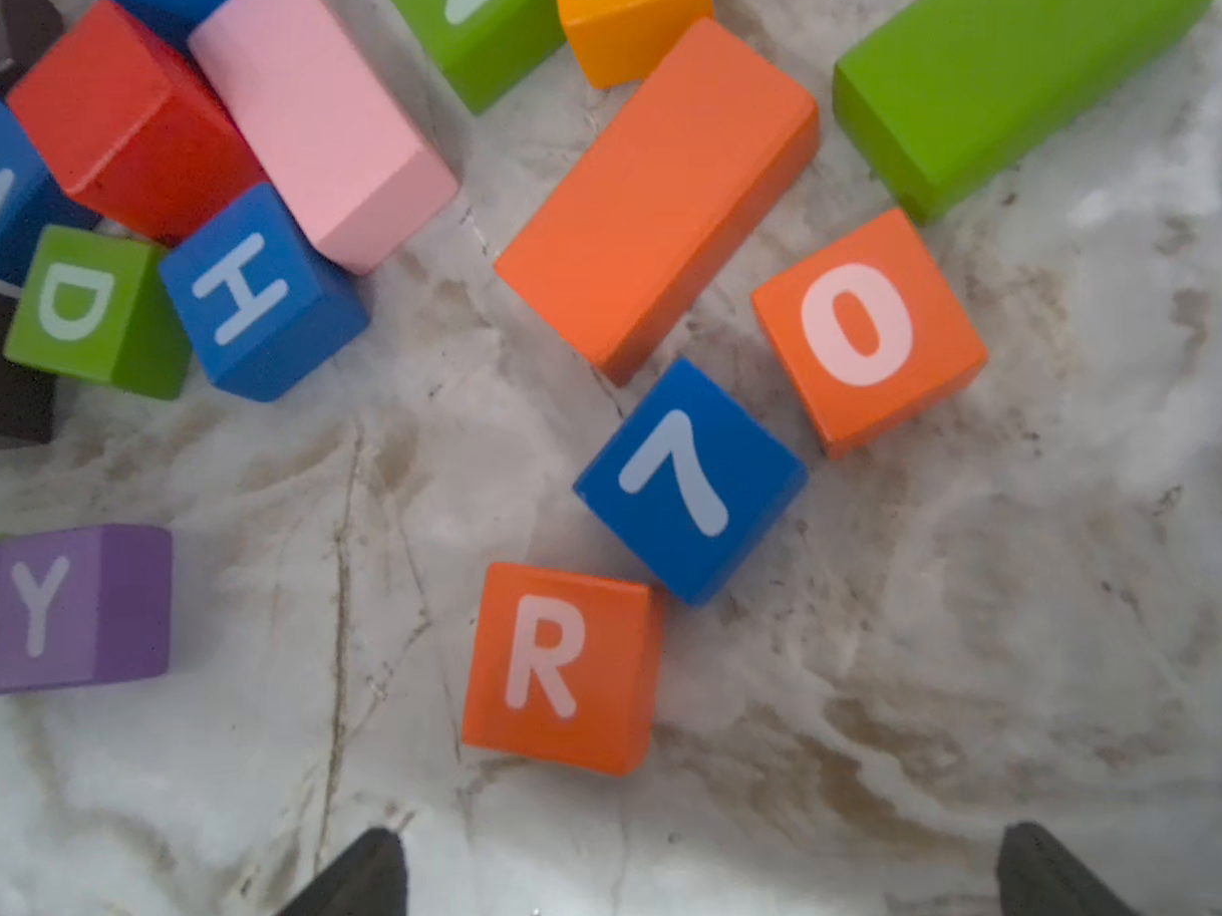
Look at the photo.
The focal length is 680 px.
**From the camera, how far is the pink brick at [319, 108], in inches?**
Its depth is about 5.4 inches.

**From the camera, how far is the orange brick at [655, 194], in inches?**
Its depth is about 4.8 inches.

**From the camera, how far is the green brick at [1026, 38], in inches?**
Its depth is about 4.5 inches.

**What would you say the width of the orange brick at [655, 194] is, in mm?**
Somewhere near 32 millimetres.

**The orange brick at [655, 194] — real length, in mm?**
Best guess, 58 millimetres.

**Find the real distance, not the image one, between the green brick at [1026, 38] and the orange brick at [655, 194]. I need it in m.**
The distance is about 0.067 metres.

